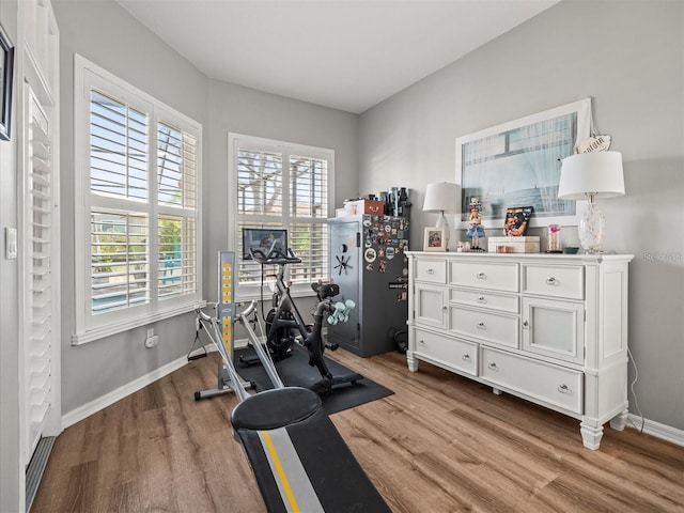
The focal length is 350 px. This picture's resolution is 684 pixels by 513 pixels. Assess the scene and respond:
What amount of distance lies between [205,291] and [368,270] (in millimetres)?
1799

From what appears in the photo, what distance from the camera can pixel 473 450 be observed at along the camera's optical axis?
6.73 ft

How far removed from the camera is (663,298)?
2197 mm

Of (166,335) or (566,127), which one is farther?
(166,335)

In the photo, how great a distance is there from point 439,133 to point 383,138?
3.18 feet

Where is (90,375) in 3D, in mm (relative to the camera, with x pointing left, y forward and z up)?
(1779, 2492, -842)

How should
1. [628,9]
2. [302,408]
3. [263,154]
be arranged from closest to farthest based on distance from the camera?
[302,408] < [628,9] < [263,154]

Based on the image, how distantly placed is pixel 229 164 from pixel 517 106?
2970mm

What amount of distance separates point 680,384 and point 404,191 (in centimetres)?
277

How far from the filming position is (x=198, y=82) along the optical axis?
12.1 ft

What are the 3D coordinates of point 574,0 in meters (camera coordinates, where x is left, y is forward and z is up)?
(-1.70, 2.58, 1.87)

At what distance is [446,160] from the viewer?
144 inches

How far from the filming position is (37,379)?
6.30 feet

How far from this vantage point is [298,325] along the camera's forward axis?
125 inches

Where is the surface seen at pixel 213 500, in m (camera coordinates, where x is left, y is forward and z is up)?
(0.61, 1.66, -1.15)

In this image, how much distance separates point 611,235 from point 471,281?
96 centimetres

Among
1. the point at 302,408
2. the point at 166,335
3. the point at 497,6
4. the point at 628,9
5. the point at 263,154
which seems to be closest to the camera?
the point at 302,408

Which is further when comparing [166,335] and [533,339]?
[166,335]

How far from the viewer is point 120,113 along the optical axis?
2723 millimetres

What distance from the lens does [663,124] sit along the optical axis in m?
2.18

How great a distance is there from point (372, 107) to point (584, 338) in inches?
146

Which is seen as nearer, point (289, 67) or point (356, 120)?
point (289, 67)

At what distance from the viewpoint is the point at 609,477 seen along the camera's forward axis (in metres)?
1.81
